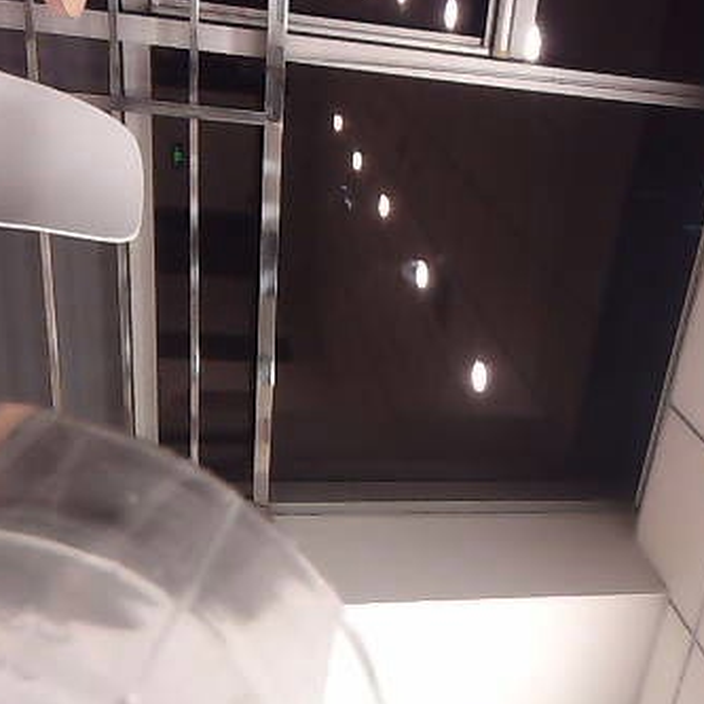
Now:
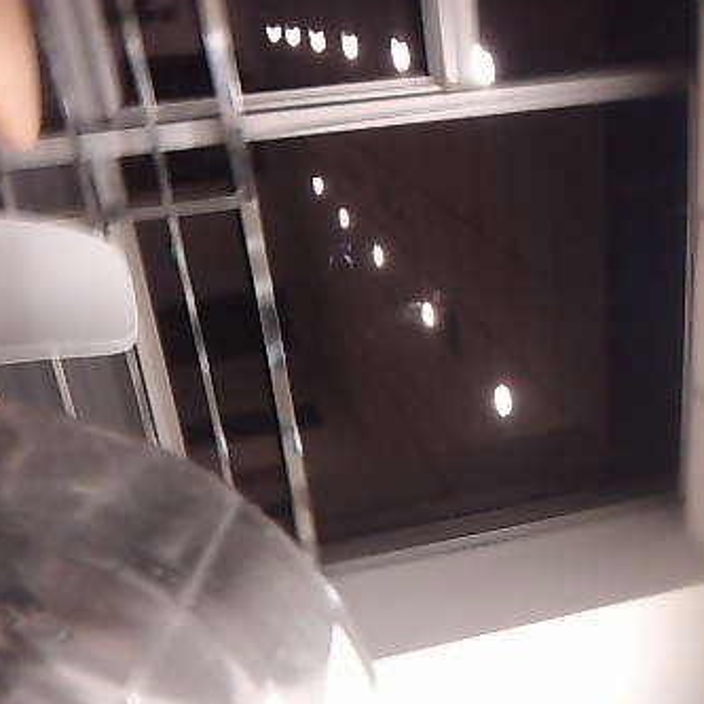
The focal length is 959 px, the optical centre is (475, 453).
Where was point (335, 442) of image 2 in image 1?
[300, 379]
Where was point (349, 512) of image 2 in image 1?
[307, 454]
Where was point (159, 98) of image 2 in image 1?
out of view
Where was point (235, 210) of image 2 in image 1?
[258, 127]
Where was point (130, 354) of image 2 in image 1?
[121, 247]
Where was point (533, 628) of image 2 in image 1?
[467, 605]
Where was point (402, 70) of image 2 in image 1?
[450, 26]
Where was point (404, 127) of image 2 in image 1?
[441, 84]
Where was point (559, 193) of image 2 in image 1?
[582, 183]
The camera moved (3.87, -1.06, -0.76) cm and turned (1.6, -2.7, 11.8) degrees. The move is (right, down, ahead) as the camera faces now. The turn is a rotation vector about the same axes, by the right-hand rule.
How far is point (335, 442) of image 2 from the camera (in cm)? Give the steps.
Same point in image 1: (300, 379)
Lens distortion: small
Without the rotation = (300, 379) rotated by (-1.6, 2.7, -11.8) degrees = (338, 439)
Disparity in x = 338 - 335 = 3 px, too small to triangulate
Depth by eye ≈ 335.1 cm
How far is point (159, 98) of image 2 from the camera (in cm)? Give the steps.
Same point in image 1: out of view, so can't triangulate
Depth by eye ≈ 281.1 cm
